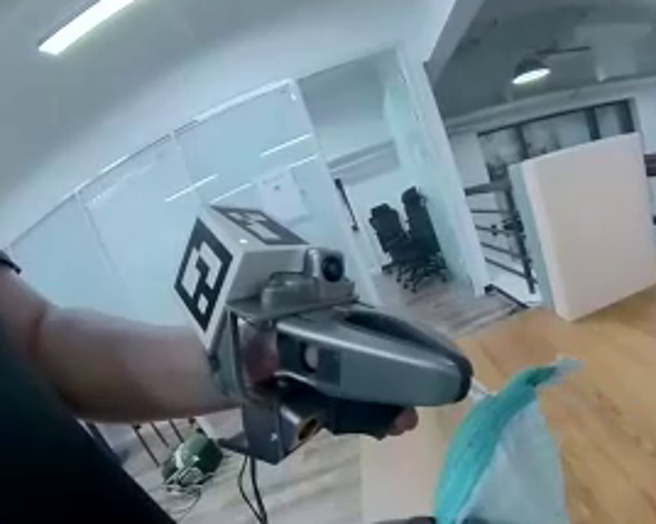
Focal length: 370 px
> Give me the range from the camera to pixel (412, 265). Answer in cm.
440.4 centimetres
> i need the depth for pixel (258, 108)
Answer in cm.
318.9 centimetres
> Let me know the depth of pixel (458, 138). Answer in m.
5.165 metres
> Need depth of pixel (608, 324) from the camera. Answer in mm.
526 millimetres
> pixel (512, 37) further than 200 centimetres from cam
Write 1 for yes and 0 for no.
1
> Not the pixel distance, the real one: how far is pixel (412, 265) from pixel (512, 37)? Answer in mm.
3234 millimetres
